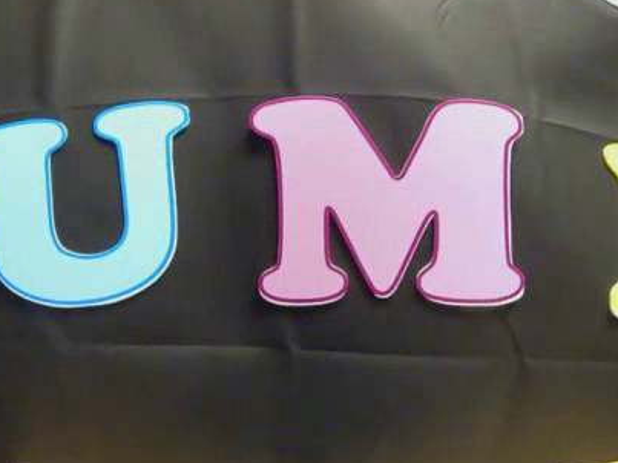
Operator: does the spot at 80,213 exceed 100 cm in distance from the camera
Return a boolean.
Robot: false
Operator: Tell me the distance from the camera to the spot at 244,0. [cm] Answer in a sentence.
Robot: It's about 61.4 cm away.
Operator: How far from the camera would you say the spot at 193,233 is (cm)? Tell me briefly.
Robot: Around 63.3 cm.
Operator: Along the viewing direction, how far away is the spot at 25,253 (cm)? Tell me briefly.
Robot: Around 61.4 cm.
